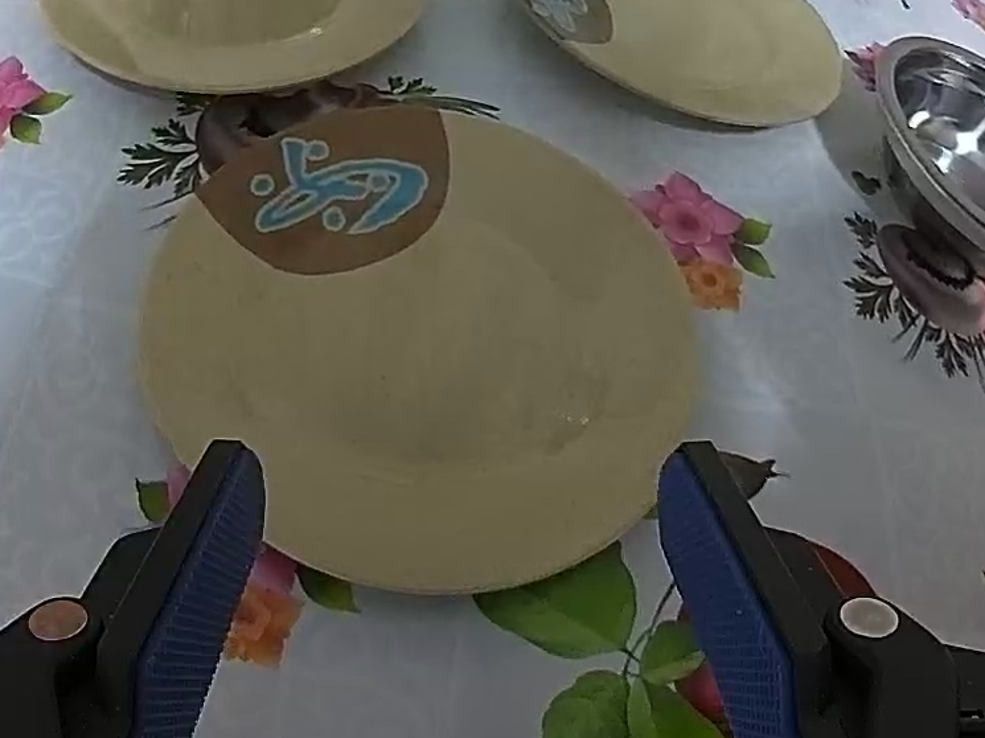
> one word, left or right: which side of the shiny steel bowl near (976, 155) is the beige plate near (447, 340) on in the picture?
left
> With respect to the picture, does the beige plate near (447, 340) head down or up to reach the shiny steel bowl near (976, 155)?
up
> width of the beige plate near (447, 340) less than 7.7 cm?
no
